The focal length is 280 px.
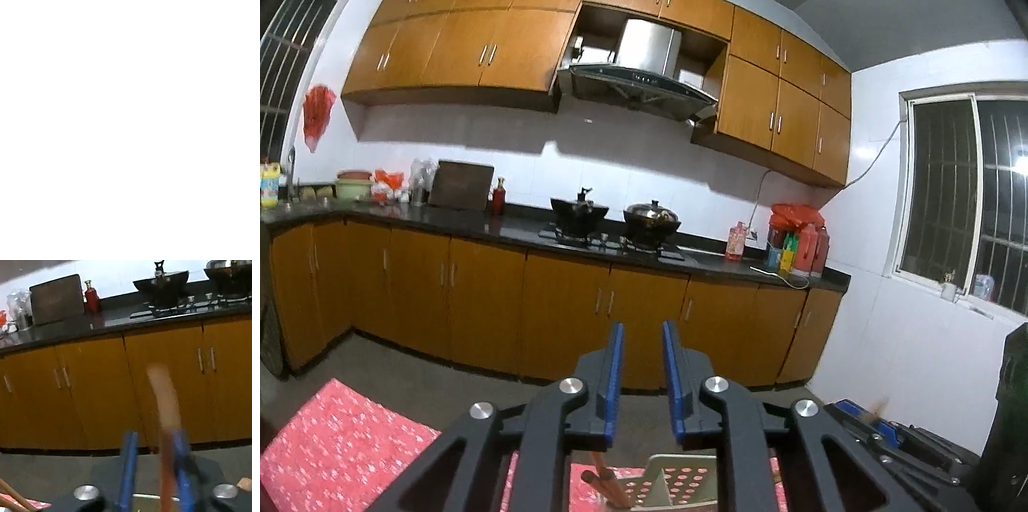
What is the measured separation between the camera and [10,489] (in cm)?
21.1

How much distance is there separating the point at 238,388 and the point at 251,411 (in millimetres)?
152

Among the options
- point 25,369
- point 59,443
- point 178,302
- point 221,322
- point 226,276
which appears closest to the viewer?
point 221,322

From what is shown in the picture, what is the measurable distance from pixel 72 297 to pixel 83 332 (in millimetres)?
617

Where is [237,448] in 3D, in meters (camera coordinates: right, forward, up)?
(0.612, 1.464, -0.357)

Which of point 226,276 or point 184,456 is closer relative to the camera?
point 184,456

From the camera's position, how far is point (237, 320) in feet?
3.942

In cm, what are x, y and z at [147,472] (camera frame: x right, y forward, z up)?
(10.9, 148.8, -47.0)

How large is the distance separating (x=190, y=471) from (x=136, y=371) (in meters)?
1.339

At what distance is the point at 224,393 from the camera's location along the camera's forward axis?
136.3cm

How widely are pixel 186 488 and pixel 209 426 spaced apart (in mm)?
1453

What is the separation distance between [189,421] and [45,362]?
849mm

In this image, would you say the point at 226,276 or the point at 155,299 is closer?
the point at 226,276

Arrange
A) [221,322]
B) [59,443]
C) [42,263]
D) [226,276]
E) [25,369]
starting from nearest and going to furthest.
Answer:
[221,322] < [226,276] < [25,369] < [59,443] < [42,263]

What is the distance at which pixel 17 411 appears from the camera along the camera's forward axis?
1745 mm

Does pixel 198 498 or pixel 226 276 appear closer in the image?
pixel 198 498

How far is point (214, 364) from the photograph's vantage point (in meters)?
1.314

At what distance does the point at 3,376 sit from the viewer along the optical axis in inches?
65.43

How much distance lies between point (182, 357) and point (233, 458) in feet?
2.009

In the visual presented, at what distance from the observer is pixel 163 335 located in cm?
131.8

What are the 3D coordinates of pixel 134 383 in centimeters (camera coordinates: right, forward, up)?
(4.3, 145.8, 1.1)

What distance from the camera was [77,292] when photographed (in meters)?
1.891

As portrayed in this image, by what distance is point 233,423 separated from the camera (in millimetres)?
1419
